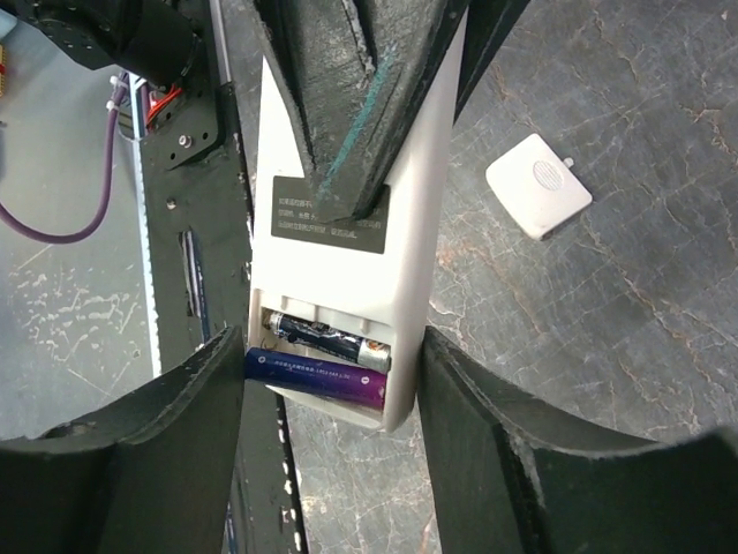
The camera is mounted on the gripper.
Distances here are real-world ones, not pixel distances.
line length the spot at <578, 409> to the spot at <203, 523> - 20.3 cm
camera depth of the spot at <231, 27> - 41.0 cm
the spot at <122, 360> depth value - 42.5 cm
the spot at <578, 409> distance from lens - 24.9 cm
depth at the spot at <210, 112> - 39.4 cm
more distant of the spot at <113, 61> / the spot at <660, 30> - The spot at <113, 61>
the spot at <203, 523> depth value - 9.7 cm
